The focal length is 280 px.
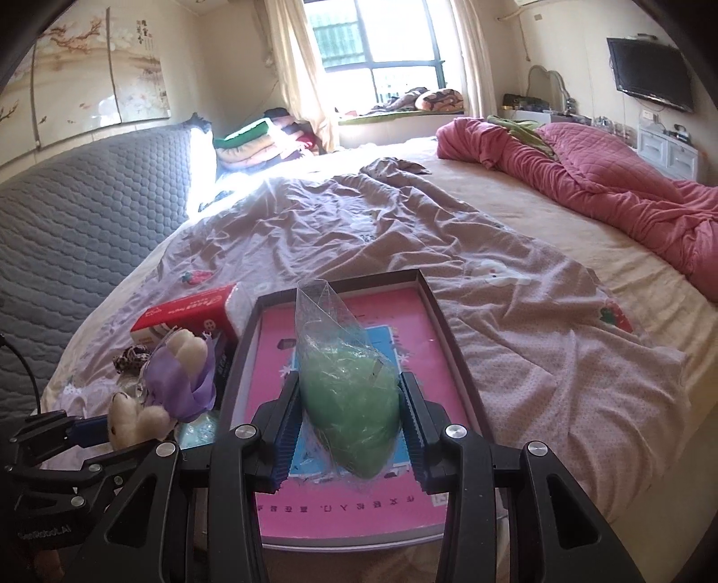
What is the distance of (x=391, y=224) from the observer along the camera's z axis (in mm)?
504

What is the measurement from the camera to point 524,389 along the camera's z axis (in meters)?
0.212

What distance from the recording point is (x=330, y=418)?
92 mm

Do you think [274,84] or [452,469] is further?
[274,84]

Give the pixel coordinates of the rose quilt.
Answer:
(628, 197)

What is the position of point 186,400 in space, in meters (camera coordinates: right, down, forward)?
(-0.084, 0.047, 0.115)

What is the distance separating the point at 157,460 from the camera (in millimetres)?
56

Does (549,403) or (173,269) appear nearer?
(549,403)

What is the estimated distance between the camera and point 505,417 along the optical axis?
0.647ft

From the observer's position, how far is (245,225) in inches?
26.77

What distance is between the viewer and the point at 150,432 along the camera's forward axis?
0.337ft

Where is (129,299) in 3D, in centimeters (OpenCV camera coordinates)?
(-55.3, -1.9, 51.7)

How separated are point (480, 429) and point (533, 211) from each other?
0.567 meters

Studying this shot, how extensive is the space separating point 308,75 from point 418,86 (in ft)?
5.305

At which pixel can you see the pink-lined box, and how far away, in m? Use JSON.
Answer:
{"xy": [450, 342], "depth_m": 0.260}

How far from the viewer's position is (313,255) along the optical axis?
1.675 ft

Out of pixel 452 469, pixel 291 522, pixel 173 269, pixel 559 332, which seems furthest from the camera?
pixel 173 269

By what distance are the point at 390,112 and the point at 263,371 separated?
306.2cm

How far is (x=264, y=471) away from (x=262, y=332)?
293mm
